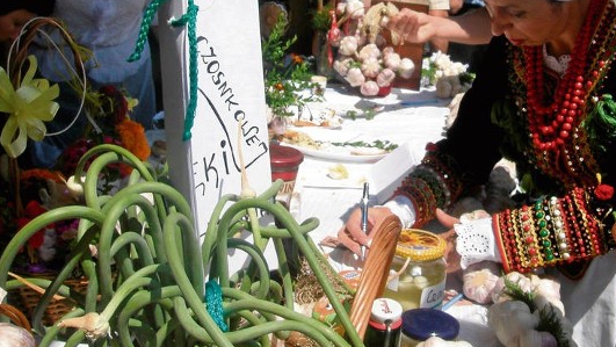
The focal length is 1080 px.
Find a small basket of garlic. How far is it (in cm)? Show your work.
Pixel: (371, 50)
Endpoints: (338, 5), (404, 87)
Span in the image = sqrt((404 - 338)^2 + (87 - 5)^2) = 105 px
Actual span: about 28.2 cm
Depth = focal length * actual span / span in the image = 1080 * 28.2 / 105 = 290.1 cm
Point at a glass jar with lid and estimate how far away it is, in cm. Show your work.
Pixel: (418, 269)
Endpoints: (412, 309), (421, 229)
Span in the image = sqrt((421 - 412)^2 + (309 - 229)^2) = 81 px
Actual span: about 11.3 cm
Depth = focal length * actual span / span in the image = 1080 * 11.3 / 81 = 150.7 cm
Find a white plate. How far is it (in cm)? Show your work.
Pixel: (335, 153)
Endpoints: (281, 143), (392, 151)
Span in the image = sqrt((392 - 281)^2 + (151 - 143)^2) = 111 px
Actual span: about 22.6 cm
Depth = focal length * actual span / span in the image = 1080 * 22.6 / 111 = 219.9 cm
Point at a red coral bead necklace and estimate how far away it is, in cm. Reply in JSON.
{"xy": [566, 92], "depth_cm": 169.2}
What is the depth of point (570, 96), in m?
1.679
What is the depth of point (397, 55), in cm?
284.2
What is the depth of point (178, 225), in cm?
117.6
